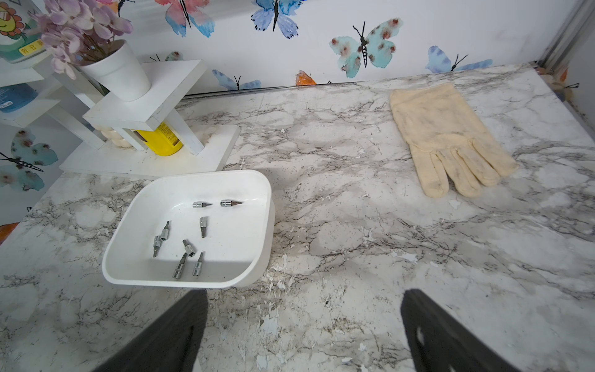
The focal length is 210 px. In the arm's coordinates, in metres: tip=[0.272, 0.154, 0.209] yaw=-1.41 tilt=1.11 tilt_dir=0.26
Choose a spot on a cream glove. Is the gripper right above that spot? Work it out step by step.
Cream glove: at (445, 133)
Going straight down, the gripper lands at: (331, 332)
Error right in the picture ≈ 0.219 m
Error up in the picture ≈ 0.264 m
Picture right, in the arm's axes = (cos(yaw), sin(yaw)) = (cos(-1.41), sin(-1.41)) = (0.160, -0.987)
Picture up, in the arm's axes = (-sin(yaw), cos(yaw)) = (0.987, 0.160)
Move = error right × picture right + error up × picture up = 0.219 × (0.160, -0.987) + 0.264 × (0.987, 0.160) = (0.296, -0.174) m
New position = tip + move = (0.272, 0.154) + (0.296, -0.174) = (0.568, -0.020) m
Length of the move = √(0.296² + (-0.174)²) = 0.343 m
Lined up (within 0.02 m)? 0.343 ≥ 0.02, so no
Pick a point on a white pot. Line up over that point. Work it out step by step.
White pot: at (116, 71)
Going straight down, the gripper lands at: (331, 332)
Error right in the picture ≈ -0.255 m
Error up in the picture ≈ 0.268 m
Picture right, in the arm's axes = (cos(yaw), sin(yaw)) = (cos(-1.41), sin(-1.41)) = (0.160, -0.987)
Picture up, in the arm's axes = (-sin(yaw), cos(yaw)) = (0.987, 0.160)
Move = error right × picture right + error up × picture up = -0.255 × (0.160, -0.987) + 0.268 × (0.987, 0.160) = (0.224, 0.295) m
New position = tip + move = (0.272, 0.154) + (0.224, 0.295) = (0.496, 0.449) m
Length of the move = √(0.224² + 0.295²) = 0.370 m
Lined up already (within 0.02 m)? 0.370 ≥ 0.02, so no
